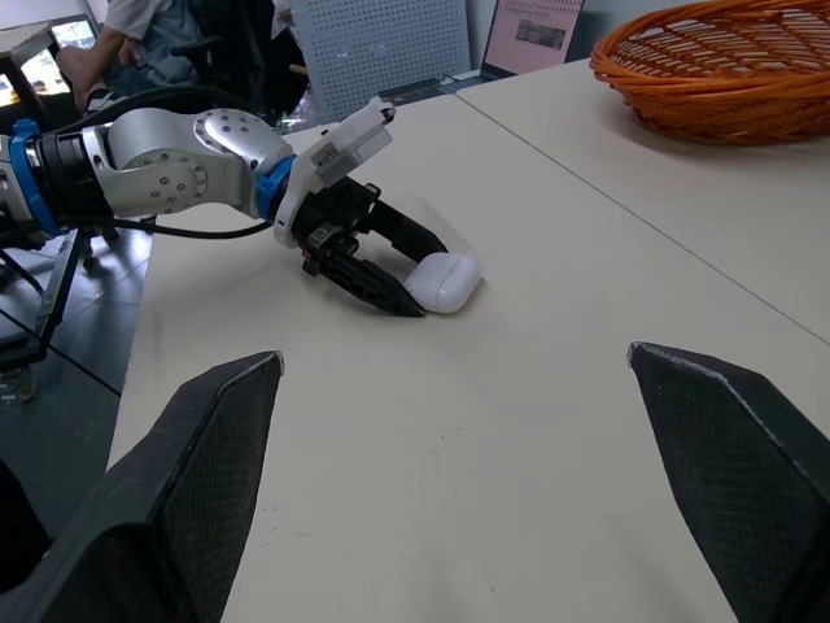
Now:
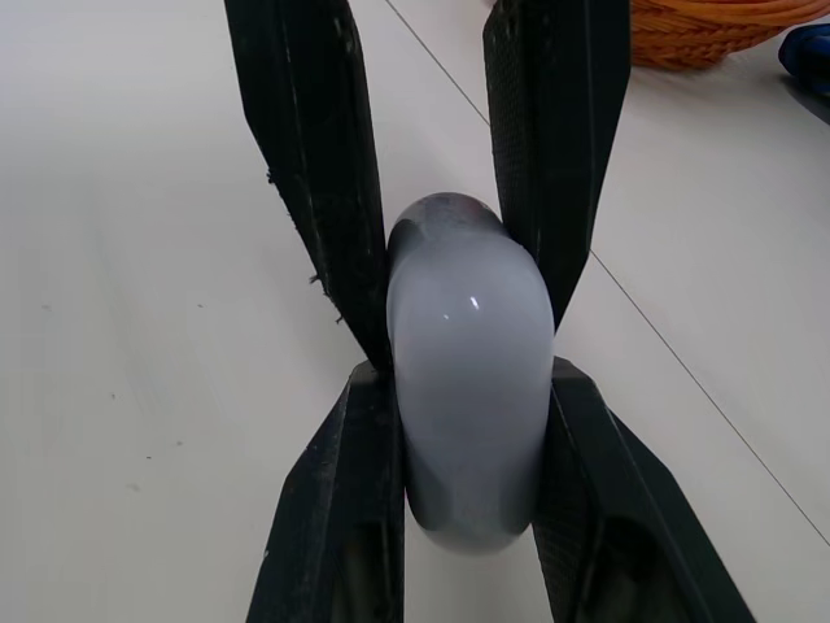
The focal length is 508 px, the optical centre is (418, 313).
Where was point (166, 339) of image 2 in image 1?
[436, 376]
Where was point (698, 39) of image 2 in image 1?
[811, 112]
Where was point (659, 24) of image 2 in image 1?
[768, 110]
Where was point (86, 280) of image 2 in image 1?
[382, 348]
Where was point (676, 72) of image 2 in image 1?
[802, 140]
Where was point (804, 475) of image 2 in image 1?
out of view
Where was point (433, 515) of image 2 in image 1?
on the gripper
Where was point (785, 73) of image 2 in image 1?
out of view
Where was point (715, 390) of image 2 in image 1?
out of view
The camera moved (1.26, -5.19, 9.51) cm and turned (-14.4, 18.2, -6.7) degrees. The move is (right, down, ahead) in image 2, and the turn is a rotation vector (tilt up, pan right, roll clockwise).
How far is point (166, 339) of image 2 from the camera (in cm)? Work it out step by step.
In image 1: (436, 376)
Lens distortion: small
Corrected for the turn = (436, 376) rotated by (14.4, -18.2, 6.7) degrees = (270, 239)
Parallax in x = 270 - 166 = 104 px
Pixels from centre = 270 - 418 = -148 px
Depth = (focal length × move right - pixels from centre × move ahead) / parallax = (508 × 1.26 - (-148) × 9.51) / 104 = (640.08 - (-1407.48)) / 104 = 2047.56 / 104 = 19.7 cm
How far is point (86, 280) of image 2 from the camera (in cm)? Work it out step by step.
In image 1: (382, 348)
Lens distortion: small
Corrected for the turn = (382, 348) rotated by (14.4, -18.2, 6.7) degrees = (211, 201)
Parallax in x = 211 - 86 = 125 px
Pixels from centre = 211 - 418 = -207 px
Depth = (focal length × move right - pixels from centre × move ahead) / parallax = (508 × 1.26 - (-207) × 9.51) / 125 = (640.08 - (-1968.57)) / 125 = 2608.65 / 125 = 20.9 cm
